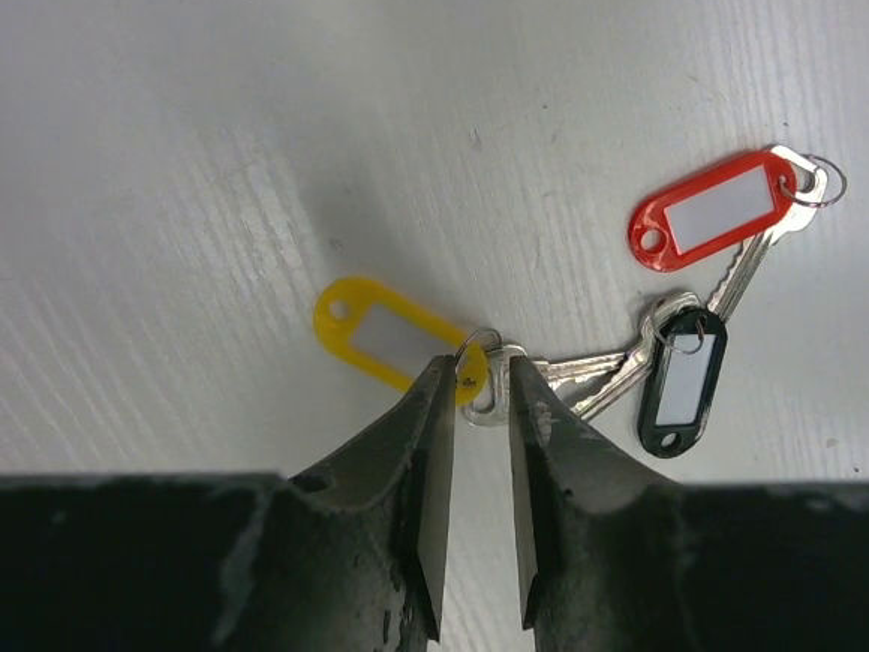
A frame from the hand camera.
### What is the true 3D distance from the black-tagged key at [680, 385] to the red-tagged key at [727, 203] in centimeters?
5.5

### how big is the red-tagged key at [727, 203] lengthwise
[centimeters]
4.9

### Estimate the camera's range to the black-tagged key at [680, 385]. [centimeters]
17.4

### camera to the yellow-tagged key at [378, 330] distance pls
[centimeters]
15.3

